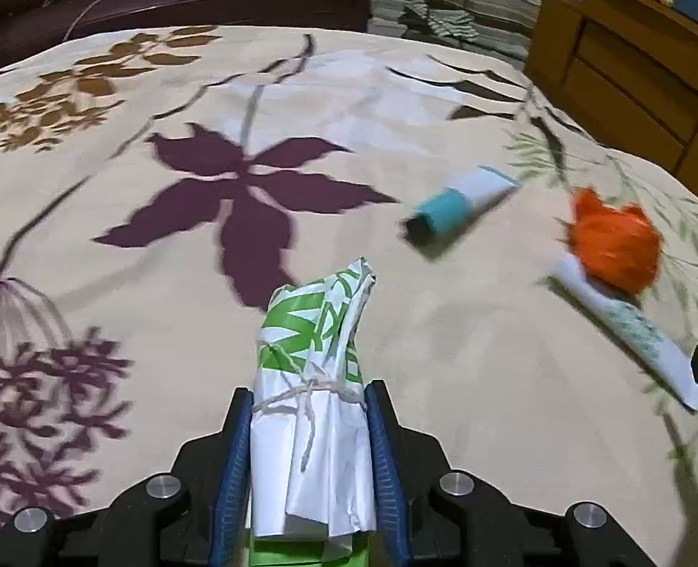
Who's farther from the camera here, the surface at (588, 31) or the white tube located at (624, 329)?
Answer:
surface at (588, 31)
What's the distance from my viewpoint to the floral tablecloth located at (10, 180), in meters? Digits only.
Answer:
0.190
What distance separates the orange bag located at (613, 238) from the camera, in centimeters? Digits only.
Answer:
16.8
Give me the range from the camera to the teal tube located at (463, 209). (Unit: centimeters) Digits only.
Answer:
19.1
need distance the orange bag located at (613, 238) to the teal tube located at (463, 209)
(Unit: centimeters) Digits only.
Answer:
6.9
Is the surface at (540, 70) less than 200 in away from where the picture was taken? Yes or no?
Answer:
yes
